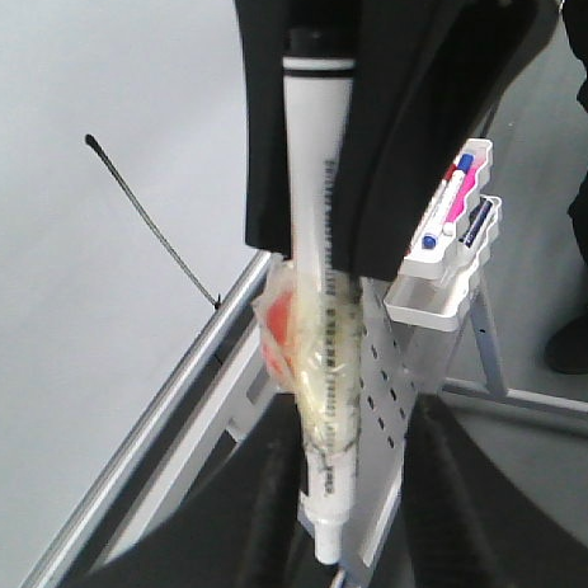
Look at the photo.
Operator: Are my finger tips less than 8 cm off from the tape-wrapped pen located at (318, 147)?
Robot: Yes.
